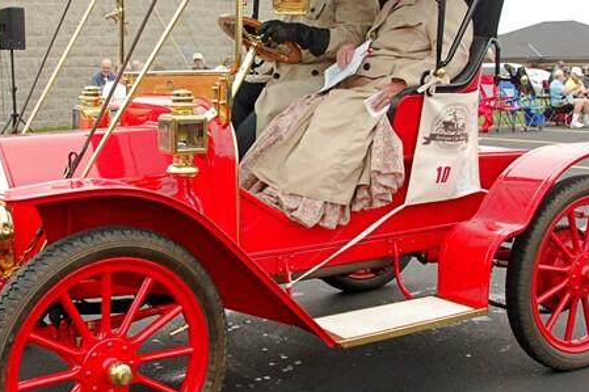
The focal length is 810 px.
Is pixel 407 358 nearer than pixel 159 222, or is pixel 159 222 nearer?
pixel 159 222

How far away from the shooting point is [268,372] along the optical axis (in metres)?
3.73

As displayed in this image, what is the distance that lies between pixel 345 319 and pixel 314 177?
1.93ft

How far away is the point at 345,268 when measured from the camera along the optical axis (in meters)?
3.59

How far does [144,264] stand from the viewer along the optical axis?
8.43ft

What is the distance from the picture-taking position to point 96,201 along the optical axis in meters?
2.62

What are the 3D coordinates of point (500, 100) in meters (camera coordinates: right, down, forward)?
(4.55, -2.13, 18.23)

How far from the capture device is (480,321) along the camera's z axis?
178 inches

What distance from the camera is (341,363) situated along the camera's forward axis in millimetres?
3862

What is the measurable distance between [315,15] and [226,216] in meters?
1.37

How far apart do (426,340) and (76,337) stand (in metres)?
2.02

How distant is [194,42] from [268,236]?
3.40 ft

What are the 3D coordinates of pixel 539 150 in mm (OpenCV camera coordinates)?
(1188, -224, 4010)

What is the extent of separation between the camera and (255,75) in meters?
4.14

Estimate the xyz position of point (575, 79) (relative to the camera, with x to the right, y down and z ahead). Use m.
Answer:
(6.68, -2.79, 19.70)

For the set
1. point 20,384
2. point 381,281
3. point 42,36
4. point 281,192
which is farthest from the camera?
point 42,36

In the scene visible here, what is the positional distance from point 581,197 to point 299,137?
1.32 m

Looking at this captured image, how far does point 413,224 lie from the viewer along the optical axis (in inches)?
148

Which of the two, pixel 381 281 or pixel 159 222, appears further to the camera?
pixel 381 281

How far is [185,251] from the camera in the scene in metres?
2.66

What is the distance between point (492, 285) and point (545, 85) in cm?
1933

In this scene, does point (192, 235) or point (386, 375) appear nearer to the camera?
point (192, 235)

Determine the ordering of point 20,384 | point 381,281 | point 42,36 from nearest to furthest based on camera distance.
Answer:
point 20,384, point 381,281, point 42,36
